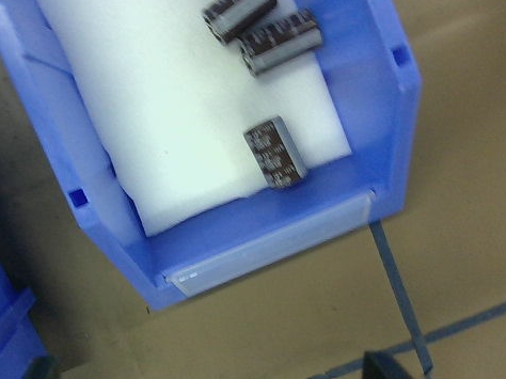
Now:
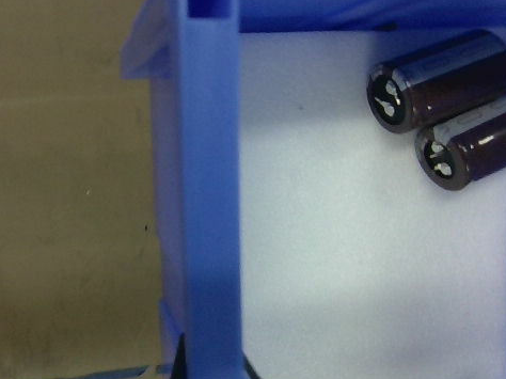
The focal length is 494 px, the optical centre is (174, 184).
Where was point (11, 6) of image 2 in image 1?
[181, 367]
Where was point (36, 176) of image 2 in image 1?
out of view
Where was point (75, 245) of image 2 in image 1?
out of view
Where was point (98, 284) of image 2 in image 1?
out of view
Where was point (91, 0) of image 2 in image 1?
[237, 342]
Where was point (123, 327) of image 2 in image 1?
out of view
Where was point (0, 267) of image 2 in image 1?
out of view
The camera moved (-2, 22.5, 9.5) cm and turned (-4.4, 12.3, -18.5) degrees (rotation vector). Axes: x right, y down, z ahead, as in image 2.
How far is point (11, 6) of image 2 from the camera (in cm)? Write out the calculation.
Match in image 1: (181, 367)
Lens distortion: small
With the camera's turn undone = (181, 367) rotated by (4.4, -12.3, 18.5) degrees = (23, 306)
Parallax in y = 306 - 6 = 300 px
Pixels from centre = 306 - 184 = 122 px
Depth = (focal length * move down - pixels from centre * move ahead) / parallax = (494 * 22.5 - 122 * 9.5) / 300 = (11115 - 1159) / 300 = 9956 / 300 = 33.2 cm
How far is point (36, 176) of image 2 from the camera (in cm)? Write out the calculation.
Match in image 1: out of view, so can't triangulate
Depth by eye: about 36.1 cm
